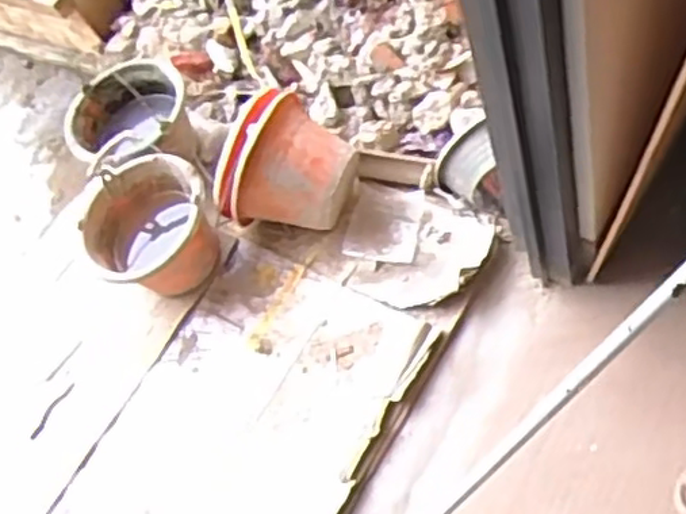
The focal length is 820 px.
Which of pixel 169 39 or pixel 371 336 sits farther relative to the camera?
pixel 169 39

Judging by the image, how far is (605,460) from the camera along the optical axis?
1.164 meters

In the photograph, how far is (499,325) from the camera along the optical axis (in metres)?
1.323

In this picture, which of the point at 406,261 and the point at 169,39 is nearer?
the point at 406,261

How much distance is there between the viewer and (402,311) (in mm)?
1381

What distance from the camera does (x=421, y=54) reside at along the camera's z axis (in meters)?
1.504

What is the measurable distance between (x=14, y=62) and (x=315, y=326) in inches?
53.04

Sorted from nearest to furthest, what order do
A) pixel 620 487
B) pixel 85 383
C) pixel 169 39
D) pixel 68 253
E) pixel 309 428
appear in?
pixel 620 487
pixel 309 428
pixel 85 383
pixel 68 253
pixel 169 39

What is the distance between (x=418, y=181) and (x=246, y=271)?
0.360 metres

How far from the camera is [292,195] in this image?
1397 millimetres

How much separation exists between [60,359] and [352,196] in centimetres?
62.5

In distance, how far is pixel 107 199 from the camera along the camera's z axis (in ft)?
4.924

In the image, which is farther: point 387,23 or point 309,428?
point 387,23

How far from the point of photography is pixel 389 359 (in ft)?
4.406

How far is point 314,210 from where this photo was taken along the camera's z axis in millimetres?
1433

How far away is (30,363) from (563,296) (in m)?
0.987

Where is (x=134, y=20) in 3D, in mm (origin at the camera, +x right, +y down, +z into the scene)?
(-478, -542, 1890)

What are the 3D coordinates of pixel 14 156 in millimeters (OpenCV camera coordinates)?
(-823, -252, 2062)

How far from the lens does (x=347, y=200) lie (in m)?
1.511

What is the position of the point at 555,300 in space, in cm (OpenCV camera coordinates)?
(34.0, 7.0, 130.2)

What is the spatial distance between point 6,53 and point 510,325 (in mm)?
1667

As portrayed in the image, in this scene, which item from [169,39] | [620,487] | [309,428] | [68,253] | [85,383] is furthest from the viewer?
[169,39]

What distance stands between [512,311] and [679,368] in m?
0.275
